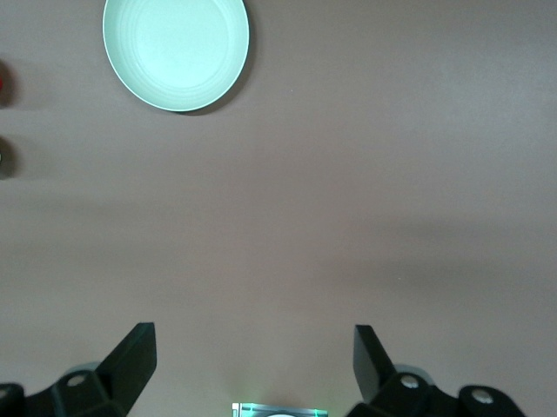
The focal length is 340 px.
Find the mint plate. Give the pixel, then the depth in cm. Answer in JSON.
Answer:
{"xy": [176, 52], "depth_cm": 53.7}

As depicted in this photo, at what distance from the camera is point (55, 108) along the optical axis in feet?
1.862

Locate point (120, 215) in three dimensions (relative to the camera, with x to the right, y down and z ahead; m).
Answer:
(-0.287, 0.011, 0.601)

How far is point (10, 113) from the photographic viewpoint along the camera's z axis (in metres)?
0.573

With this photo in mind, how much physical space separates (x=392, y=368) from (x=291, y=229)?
0.474m

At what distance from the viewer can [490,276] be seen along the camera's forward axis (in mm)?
585

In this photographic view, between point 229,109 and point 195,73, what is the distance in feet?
0.254

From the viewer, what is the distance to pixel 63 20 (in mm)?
537

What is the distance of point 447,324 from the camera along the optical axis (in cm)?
60.8

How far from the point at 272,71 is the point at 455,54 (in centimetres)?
28.6

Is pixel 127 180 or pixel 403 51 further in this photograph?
pixel 127 180

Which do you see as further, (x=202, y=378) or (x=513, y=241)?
(x=202, y=378)

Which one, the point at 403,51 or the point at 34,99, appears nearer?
the point at 403,51

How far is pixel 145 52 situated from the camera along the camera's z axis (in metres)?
0.538

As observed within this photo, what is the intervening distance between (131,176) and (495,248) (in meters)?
0.643

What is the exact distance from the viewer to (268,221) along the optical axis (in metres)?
0.588

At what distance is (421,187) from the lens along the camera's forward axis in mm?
562

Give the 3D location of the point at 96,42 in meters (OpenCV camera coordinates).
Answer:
(-0.300, -0.273, 0.542)
